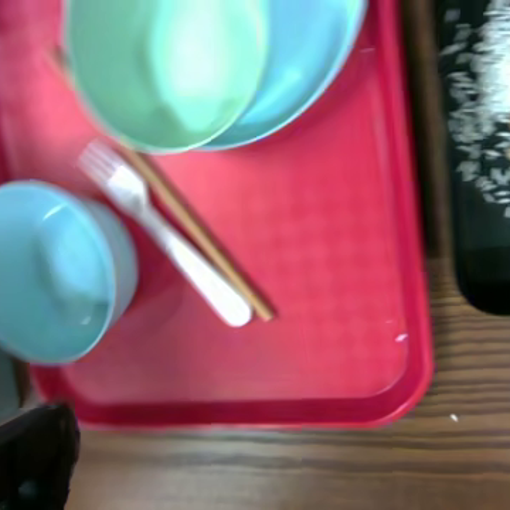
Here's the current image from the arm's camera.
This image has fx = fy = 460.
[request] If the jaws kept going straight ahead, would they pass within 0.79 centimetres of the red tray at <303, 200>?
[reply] No
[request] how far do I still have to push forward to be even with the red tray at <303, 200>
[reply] About 20.9 centimetres
